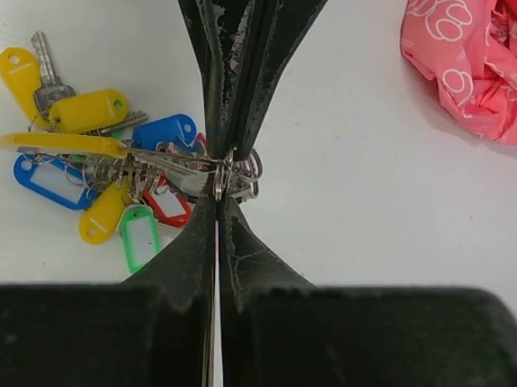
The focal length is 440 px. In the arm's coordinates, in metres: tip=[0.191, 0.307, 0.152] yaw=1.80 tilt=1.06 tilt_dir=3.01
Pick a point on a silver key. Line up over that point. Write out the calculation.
Silver key: pixel (52, 91)
Where the gripper would land: (99, 195)
Offset right in the image ≈ -0.028 m
Offset up in the image ≈ 0.060 m
Image right, in the arm's axes = (cos(yaw), sin(yaw)) = (cos(1.80), sin(1.80)) = (-0.227, 0.974)
Image up, in the arm's axes = (-sin(yaw), cos(yaw)) = (-0.974, -0.227)
Move = offset right * image right + offset up * image up = -0.028 * (-0.227, 0.974) + 0.060 * (-0.974, -0.227) = (-0.052, -0.041) m
Target = tip + move = (0.191, 0.307) + (-0.052, -0.041) = (0.139, 0.266) m
Distance to move = sqrt((-0.052)^2 + (-0.041)^2) = 0.066 m
Lined up before the move (within 0.02 m)? 0.066 >= 0.02, so no
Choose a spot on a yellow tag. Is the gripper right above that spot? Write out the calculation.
Yellow tag: pixel (82, 114)
Where the gripper would land: (99, 195)
Offset right in the image ≈ -0.012 m
Offset up in the image ≈ 0.047 m
Image right, in the arm's axes = (cos(yaw), sin(yaw)) = (cos(1.80), sin(1.80)) = (-0.227, 0.974)
Image up, in the arm's axes = (-sin(yaw), cos(yaw)) = (-0.974, -0.227)
Move = offset right * image right + offset up * image up = -0.012 * (-0.227, 0.974) + 0.047 * (-0.974, -0.227) = (-0.043, -0.022) m
Target = tip + move = (0.191, 0.307) + (-0.043, -0.022) = (0.148, 0.285) m
Distance to move = sqrt((-0.043)^2 + (-0.022)^2) = 0.048 m
Lined up (within 0.02 m)? 0.048 >= 0.02, so no
